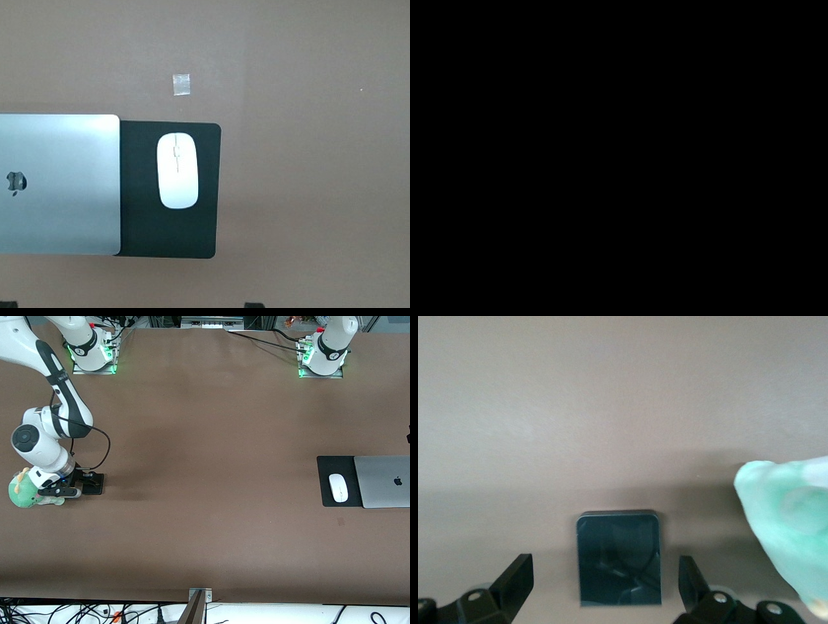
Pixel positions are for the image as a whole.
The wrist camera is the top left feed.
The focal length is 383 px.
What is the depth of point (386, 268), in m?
0.590
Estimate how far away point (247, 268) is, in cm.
59.2
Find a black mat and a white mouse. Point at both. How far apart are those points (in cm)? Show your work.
Black mat: at (138, 226), depth ~ 58.2 cm
White mouse: at (177, 172), depth ~ 57.1 cm
Offset in the image plane ~ 10.2 cm
Depth offset = 58.2 - 57.1 = 1.1 cm
Distance = sqrt(offset in the image plane**2 + depth offset**2) = sqrt(10.2**2 + 1.1**2) = 10.3 cm
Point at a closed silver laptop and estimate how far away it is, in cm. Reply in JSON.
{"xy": [16, 183], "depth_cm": 56.6}
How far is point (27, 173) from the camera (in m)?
0.564
